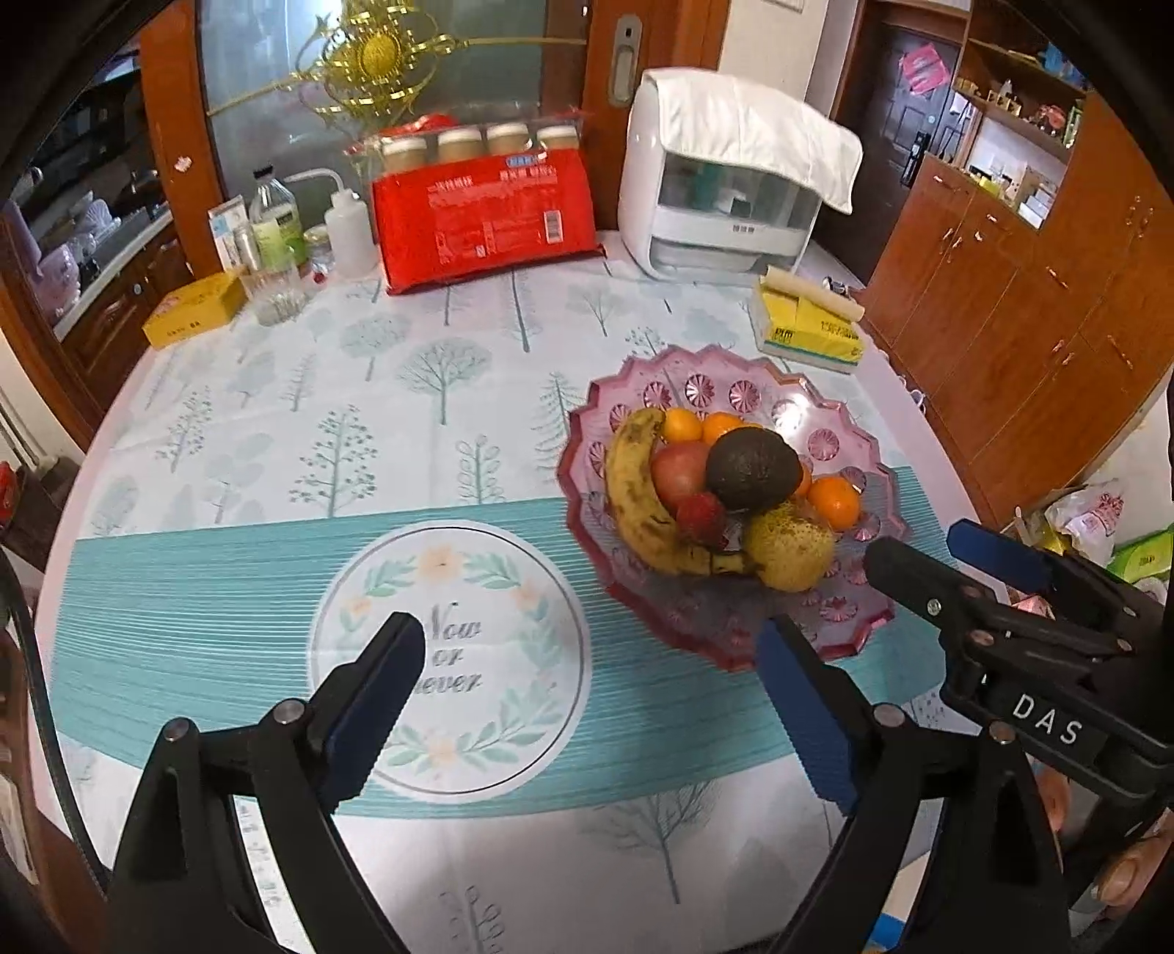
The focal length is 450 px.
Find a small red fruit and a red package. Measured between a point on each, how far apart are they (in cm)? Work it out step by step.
Small red fruit: pixel (698, 514), depth ≈ 27.5 cm
Red package: pixel (454, 220), depth ≈ 44.9 cm
Gap across the image ≈ 40.8 cm
Depth gap = 44.9 - 27.5 = 17.4 cm
Total distance = sqrt(gap across the image^2 + depth gap^2) = sqrt(40.8^2 + 17.4^2) = 44.4 cm
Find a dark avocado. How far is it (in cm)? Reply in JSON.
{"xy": [752, 468], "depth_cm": 27.0}
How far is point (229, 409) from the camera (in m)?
0.381
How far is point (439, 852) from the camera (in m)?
0.207
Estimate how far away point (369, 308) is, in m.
0.484
